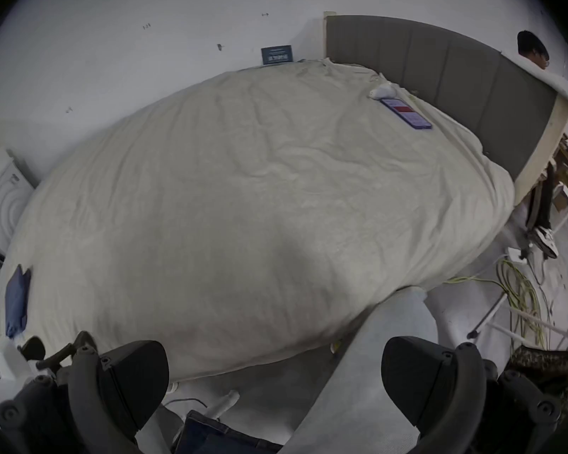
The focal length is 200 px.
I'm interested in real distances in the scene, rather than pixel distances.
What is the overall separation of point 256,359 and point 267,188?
251 millimetres

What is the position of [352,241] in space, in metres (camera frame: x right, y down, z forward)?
(0.093, 0.019, 0.263)

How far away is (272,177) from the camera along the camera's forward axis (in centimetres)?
33.6

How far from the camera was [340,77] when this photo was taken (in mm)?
631

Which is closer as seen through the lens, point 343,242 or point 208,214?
point 343,242

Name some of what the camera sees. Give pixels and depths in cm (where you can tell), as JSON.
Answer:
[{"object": "headboard", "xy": [452, 90]}, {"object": "blue strip", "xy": [15, 301]}, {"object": "phone", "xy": [407, 112], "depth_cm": 46.1}]

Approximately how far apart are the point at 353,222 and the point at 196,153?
349 mm

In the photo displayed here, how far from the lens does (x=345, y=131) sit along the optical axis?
1.341 ft

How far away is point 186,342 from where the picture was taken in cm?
19.7

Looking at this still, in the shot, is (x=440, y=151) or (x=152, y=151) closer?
(x=440, y=151)

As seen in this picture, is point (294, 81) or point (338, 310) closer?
point (338, 310)

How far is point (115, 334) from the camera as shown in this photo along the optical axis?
0.193 m

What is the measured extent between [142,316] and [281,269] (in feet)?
0.669

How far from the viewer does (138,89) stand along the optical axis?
0.758 meters

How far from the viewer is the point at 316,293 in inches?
9.08

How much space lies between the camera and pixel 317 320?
0.220 m

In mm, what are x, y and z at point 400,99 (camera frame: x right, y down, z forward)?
(379, -419, 501)

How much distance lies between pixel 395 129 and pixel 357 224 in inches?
12.73
